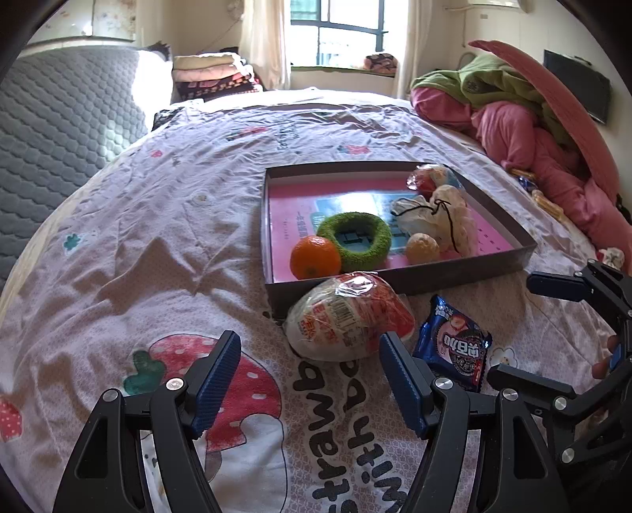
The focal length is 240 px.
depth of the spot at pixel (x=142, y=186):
13.7 inches.
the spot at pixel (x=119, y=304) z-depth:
7.3 inches.
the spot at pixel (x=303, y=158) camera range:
16.3 inches.
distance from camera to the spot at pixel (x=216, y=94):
52.9 inches.
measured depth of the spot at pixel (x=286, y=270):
8.4 inches.
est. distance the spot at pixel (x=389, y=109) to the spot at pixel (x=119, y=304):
40.9 inches.
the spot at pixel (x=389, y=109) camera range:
31.0 inches.
